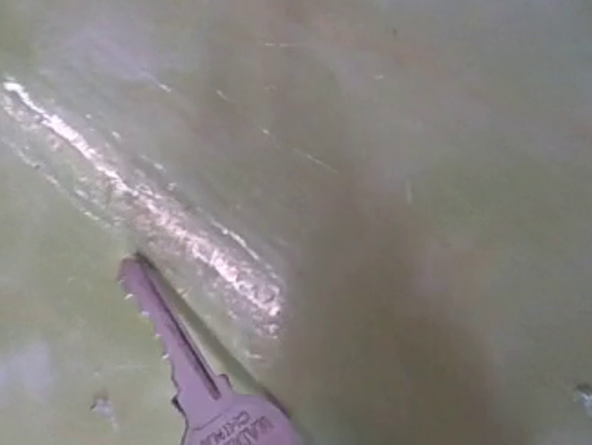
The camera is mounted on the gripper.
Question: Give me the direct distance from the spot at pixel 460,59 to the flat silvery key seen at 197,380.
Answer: 0.059 m

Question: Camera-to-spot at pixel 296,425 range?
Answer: 0.108 m

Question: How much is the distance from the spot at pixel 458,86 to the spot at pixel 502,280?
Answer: 0.026 m

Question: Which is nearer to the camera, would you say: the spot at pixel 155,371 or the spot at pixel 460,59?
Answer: the spot at pixel 460,59

